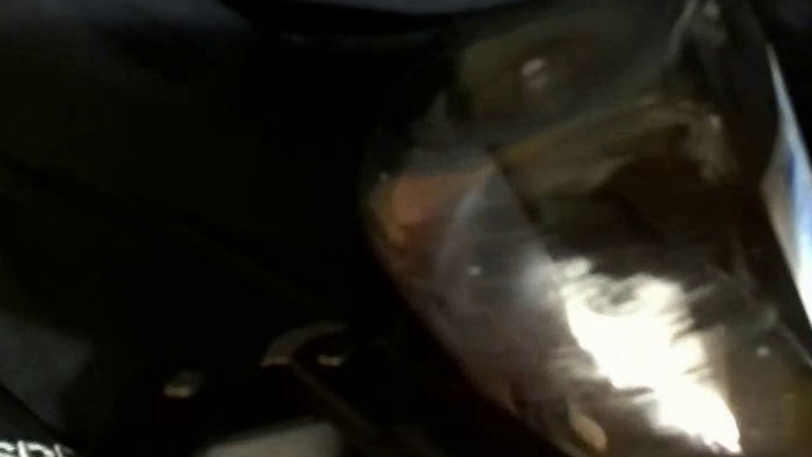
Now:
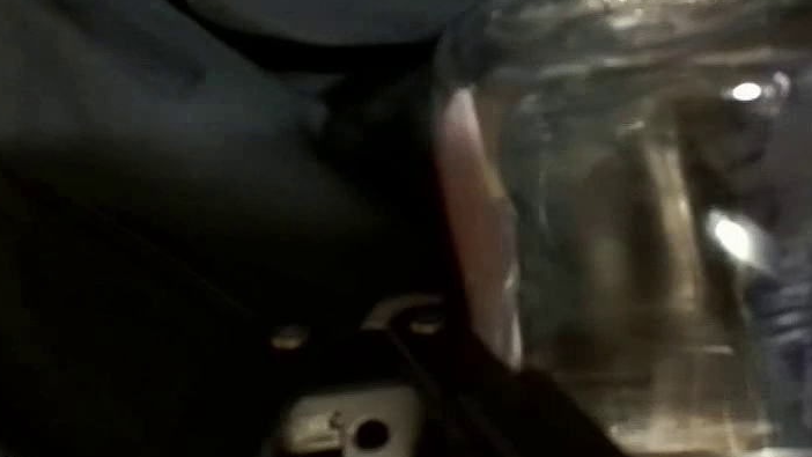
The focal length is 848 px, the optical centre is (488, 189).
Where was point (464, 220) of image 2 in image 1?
moved
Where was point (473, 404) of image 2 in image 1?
on the gripper
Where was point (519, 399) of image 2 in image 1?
on the gripper
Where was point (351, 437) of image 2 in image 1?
on the gripper
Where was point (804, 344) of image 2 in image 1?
moved
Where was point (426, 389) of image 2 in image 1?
on the gripper
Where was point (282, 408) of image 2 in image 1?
on the gripper
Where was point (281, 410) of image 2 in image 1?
on the gripper
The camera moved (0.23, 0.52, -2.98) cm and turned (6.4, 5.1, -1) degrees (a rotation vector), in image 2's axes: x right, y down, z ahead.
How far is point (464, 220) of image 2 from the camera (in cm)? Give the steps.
Match in image 1: it moved, so can't triangulate
Depth by eye ~ 13.4 cm
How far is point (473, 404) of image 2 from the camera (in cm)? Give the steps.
Match in image 1: it moves with the camera, so can't triangulate
Depth by eye ~ 9.6 cm
